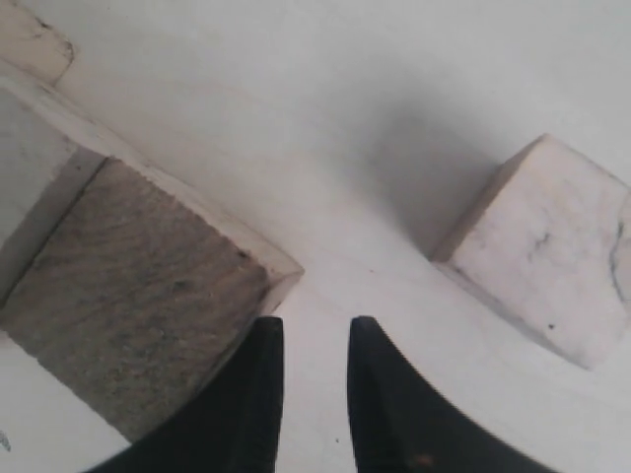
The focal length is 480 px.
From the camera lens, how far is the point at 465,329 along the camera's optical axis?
14.9 centimetres

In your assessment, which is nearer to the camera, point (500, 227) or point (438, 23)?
point (500, 227)

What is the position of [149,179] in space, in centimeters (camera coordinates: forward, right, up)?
(10.4, -3.5, 0.8)

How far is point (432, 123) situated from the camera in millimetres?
153

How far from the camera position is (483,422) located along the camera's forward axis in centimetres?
14.7

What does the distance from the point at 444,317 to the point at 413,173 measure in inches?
1.79

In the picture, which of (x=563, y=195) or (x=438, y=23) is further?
(x=438, y=23)

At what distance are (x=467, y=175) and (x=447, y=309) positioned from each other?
0.137ft

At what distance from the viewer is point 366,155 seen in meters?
0.155

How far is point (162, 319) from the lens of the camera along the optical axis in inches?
3.95

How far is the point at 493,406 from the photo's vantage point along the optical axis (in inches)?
5.78

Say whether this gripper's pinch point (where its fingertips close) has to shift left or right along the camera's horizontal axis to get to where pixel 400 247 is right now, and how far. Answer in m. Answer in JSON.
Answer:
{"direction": "right", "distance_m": 0.026}

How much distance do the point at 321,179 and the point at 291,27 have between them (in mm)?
51

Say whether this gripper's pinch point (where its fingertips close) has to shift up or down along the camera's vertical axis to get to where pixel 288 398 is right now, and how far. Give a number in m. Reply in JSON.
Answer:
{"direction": "down", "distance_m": 0.023}

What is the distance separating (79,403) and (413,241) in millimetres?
119

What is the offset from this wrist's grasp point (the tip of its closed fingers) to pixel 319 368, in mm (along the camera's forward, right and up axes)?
(32, 0, -13)

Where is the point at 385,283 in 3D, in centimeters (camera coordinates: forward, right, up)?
(15.2, 2.2, -2.1)

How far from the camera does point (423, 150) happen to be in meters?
0.153

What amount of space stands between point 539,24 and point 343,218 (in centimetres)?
8.6

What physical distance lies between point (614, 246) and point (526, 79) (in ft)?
0.219

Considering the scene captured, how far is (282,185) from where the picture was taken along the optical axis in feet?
0.513

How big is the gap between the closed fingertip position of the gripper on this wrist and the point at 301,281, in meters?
0.037

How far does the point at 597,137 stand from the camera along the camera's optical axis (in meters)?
0.149

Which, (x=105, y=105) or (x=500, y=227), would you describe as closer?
(x=500, y=227)

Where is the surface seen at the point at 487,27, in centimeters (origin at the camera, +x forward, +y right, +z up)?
(15.4, 5.4, 6.0)
